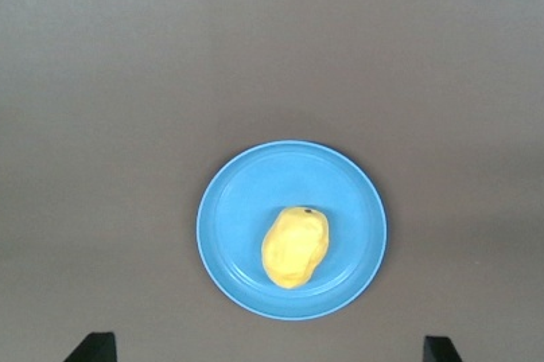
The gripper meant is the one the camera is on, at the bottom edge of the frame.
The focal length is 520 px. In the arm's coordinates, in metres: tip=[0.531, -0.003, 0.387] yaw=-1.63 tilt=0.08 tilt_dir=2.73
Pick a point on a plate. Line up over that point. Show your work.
Plate: pixel (280, 175)
Spot straight below the gripper: (305, 145)
Offset right in the image: about -0.026 m
Offset up in the image: about -0.033 m
Image right, in the arm's axes = (cos(yaw), sin(yaw)) = (cos(-1.63), sin(-1.63)) = (-0.059, -0.998)
Image up, in the arm's axes = (-sin(yaw), cos(yaw)) = (0.998, -0.059)
Move = offset right * image right + offset up * image up = -0.026 * (-0.059, -0.998) + (-0.033) * (0.998, -0.059) = (-0.031, 0.028) m
New position = tip + move = (0.531, -0.003) + (-0.031, 0.028) = (0.500, 0.025) m
Distance to move = sqrt((-0.031)^2 + 0.028^2) = 0.042 m
Lined up before the move (within 0.02 m)? 0.042 >= 0.02, so no
